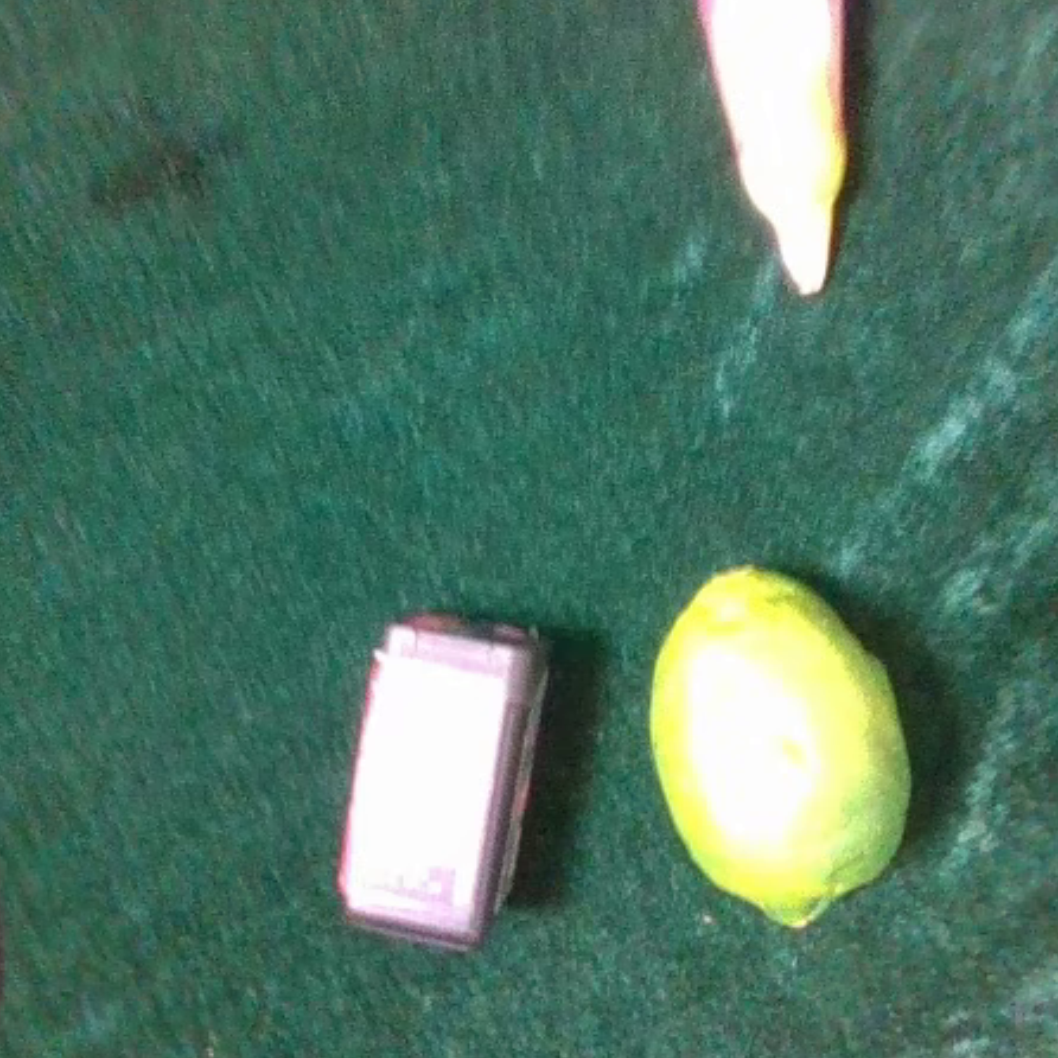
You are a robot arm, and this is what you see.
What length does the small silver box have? 0.081 m
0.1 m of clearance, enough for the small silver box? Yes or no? yes
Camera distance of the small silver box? 0.358 m
